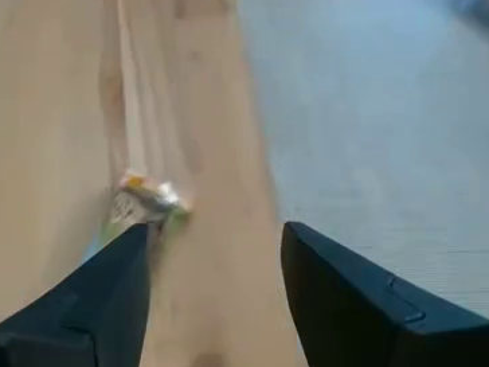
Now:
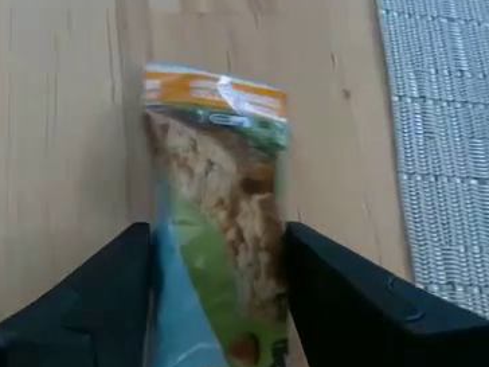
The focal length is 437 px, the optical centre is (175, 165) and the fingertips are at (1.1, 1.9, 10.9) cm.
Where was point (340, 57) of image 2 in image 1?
[244, 189]
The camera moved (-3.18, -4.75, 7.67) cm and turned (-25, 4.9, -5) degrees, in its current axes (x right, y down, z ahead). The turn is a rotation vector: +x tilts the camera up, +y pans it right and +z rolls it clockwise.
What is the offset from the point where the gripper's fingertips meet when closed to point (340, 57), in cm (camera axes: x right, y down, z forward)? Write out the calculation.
In image 1: (244, 189)
Lens distortion: small
Corrected for the turn = (244, 189) rotated by (25, -4.9, 5) degrees = (215, -4)
Shift in x = 215 - 340 = -125 px
Pixels from centre = 215 - 175 = 40 px
Depth = (focal length · move right - pixels from centre · move ahead) / shift = (437 · (-3.18) - 40 · 7.67) / (-125) = (-1389.66 - 306.8) / (-125) = -1696.46 / (-125) = 13.6 cm
Right of the camera = (x - centre x) · depth / focal length = (340 - 175) · 13.6 / 437 = 5.1 cm
Down from the camera = (y - centre y) · depth / focal length = (57 - 165) · 13.6 / 437 = -3.4 cm
From the fingertips = (right, down, depth) - fingertips = (5.1, -3.4, 13.6) - (1.1, 1.9, 10.9) = (4.0, -5.3, 2.7) cm
Between the fingers? no
